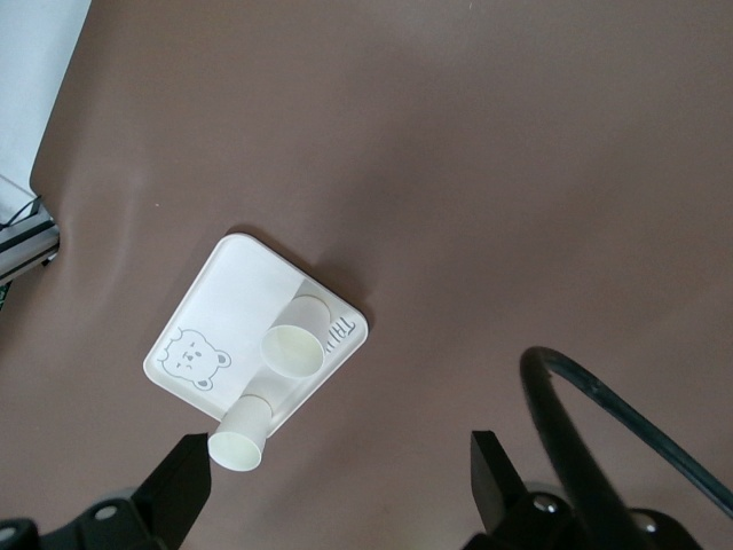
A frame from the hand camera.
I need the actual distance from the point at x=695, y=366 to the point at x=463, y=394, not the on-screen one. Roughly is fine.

11 inches.

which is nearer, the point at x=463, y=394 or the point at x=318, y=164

The point at x=318, y=164.

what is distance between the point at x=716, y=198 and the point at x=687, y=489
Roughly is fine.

18 inches.

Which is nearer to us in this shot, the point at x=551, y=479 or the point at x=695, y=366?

The point at x=695, y=366.

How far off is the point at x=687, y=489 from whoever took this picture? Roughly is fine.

25 inches.

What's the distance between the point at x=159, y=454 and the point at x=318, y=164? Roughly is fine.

24 inches.

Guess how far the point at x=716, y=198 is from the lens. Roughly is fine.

17 inches.

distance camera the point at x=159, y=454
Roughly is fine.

30 inches.

